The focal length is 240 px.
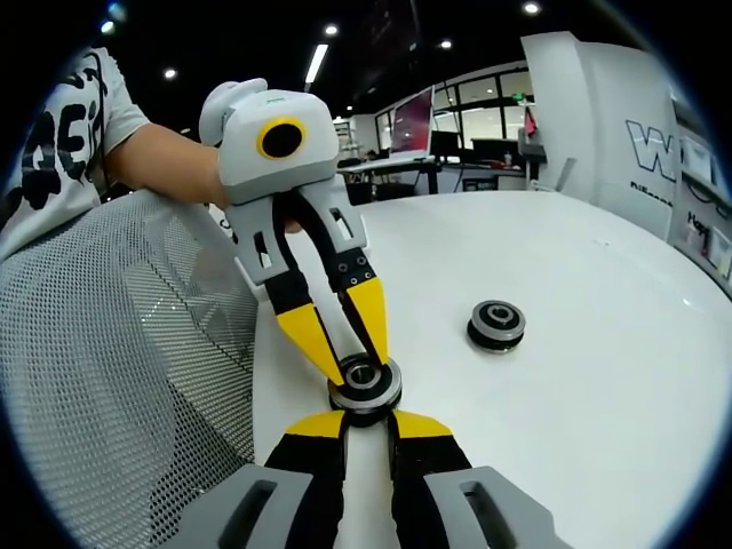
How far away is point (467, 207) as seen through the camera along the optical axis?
504mm

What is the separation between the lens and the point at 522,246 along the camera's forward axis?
0.989 feet

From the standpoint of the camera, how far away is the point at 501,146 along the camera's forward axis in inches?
84.13

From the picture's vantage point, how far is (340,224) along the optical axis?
0.145 metres

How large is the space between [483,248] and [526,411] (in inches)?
9.48

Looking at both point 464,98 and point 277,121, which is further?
point 464,98

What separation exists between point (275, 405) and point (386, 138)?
5364 mm

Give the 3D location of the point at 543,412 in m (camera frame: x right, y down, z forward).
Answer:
(0.105, 0.071, 0.103)

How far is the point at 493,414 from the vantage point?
11.2 cm

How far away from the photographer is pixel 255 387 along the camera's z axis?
5.87 inches

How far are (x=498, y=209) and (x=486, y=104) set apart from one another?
11.208 ft

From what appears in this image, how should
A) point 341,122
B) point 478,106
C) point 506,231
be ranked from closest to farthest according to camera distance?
point 506,231
point 478,106
point 341,122

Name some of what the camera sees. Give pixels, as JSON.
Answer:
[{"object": "rubber ring", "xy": [397, 384]}]

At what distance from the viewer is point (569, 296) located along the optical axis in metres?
0.188

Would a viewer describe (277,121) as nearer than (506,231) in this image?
Yes

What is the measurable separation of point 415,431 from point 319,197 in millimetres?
136

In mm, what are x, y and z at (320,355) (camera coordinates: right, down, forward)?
(-25, 34, 125)

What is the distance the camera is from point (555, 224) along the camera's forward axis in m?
0.390
